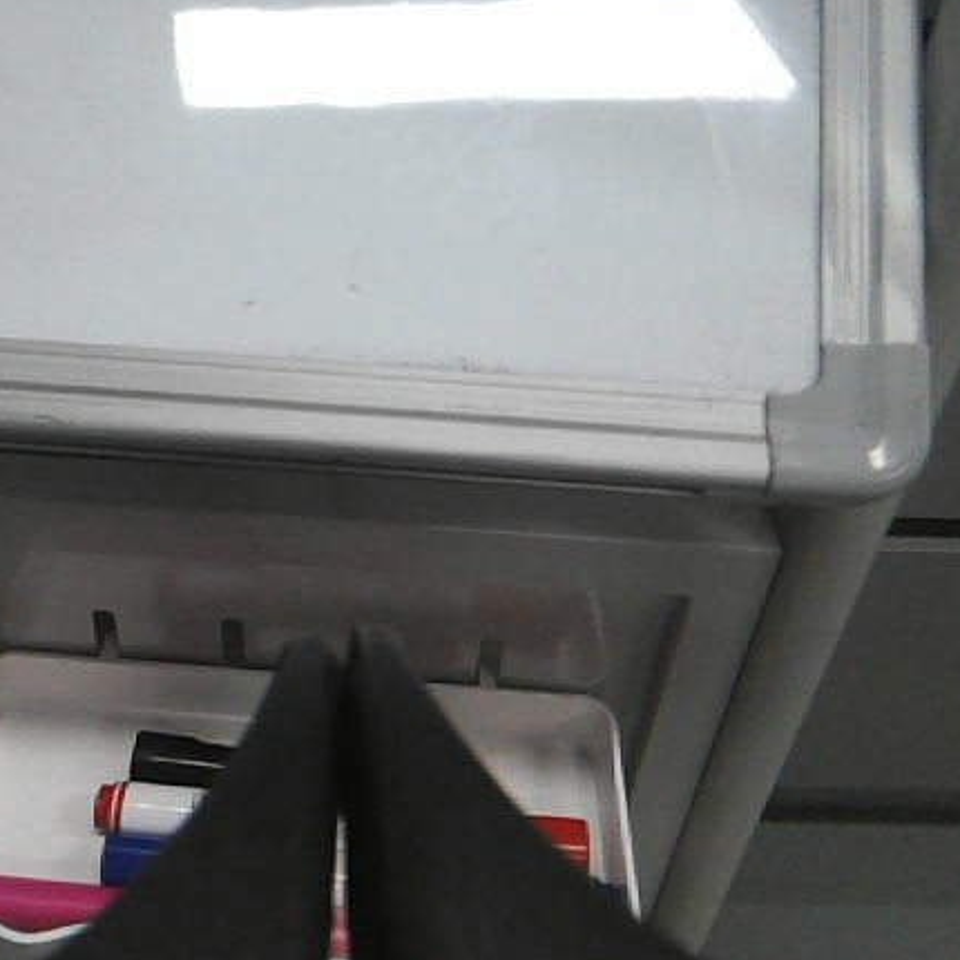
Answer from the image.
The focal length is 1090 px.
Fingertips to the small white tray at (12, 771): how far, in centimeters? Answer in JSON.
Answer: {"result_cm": 25.5}
